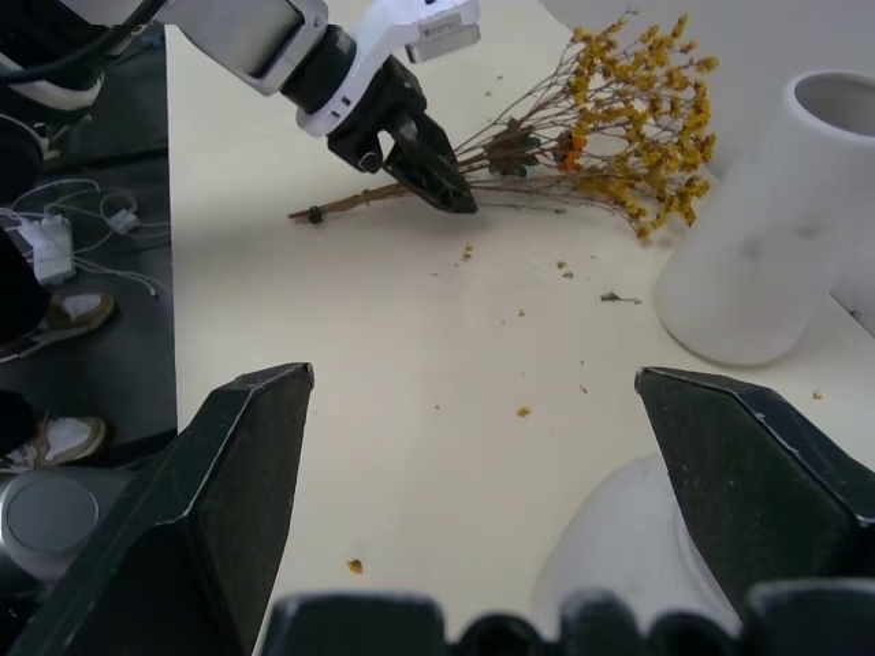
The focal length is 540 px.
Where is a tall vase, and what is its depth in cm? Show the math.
Pixel: (752, 274)
Opposite edges: (726, 176), (844, 253)
Apparent size = √((844 − 726)² + (253 − 176)²) = 141 px
Real size ≈ 6.1 cm
Distance = focal length × real size ÷ apparent size = 540 × 6.1 ÷ 141 = 23.4 cm
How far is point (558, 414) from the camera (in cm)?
29.0
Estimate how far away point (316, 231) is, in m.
0.373
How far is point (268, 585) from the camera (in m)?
0.076
